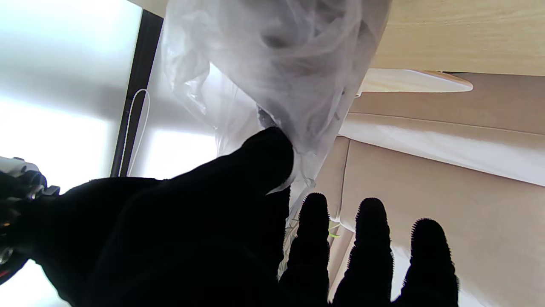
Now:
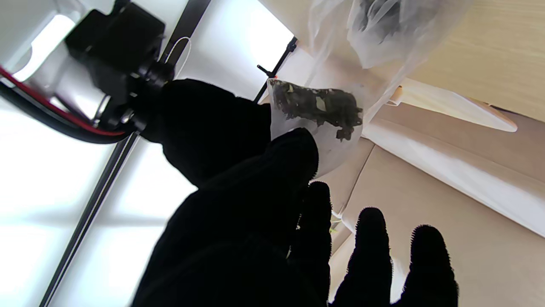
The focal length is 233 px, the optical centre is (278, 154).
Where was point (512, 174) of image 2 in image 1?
[483, 131]
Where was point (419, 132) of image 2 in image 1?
[386, 116]
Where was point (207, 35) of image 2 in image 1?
[162, 82]
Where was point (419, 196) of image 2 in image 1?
[406, 177]
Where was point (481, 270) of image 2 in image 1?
[487, 234]
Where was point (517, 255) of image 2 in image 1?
[515, 209]
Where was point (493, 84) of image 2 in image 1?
[434, 53]
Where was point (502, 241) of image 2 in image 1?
[496, 199]
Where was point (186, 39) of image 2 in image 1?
[143, 91]
